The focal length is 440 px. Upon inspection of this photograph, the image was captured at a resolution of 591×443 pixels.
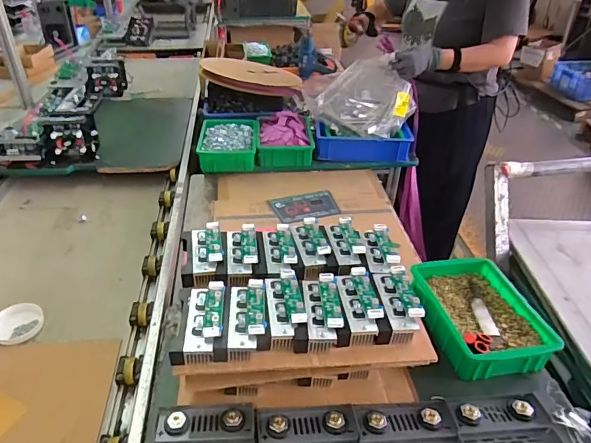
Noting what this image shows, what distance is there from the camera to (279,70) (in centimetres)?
175.5

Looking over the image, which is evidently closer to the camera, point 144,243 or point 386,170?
point 144,243

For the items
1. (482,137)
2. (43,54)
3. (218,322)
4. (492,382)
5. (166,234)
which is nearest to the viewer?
(218,322)

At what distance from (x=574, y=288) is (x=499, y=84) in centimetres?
81.7

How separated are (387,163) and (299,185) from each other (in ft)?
0.954

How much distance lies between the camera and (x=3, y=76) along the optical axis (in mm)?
1987

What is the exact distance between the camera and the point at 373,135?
4.583 ft

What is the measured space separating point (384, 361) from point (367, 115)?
3.107 feet

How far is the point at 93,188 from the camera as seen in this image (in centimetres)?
135.6

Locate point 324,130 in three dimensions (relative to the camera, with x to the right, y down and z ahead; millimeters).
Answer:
(92, -298, 1462)

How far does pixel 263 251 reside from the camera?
82.1 centimetres

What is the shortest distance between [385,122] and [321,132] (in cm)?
20.9

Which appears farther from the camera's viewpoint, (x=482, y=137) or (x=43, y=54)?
(x=43, y=54)

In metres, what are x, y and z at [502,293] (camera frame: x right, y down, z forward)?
(0.419, 0.147, 0.928)

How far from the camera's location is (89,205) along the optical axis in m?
1.265

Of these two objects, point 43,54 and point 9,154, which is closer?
point 9,154

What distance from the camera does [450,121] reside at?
62.67 inches

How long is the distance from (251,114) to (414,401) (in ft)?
3.586

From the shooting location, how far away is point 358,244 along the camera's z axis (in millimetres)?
839

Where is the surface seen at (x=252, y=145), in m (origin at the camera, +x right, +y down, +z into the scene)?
(-0.133, -0.236, 1.368)

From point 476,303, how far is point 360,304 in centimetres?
31.3

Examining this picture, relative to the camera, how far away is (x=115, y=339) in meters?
0.917

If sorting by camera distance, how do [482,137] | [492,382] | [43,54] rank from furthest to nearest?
[43,54] > [482,137] > [492,382]
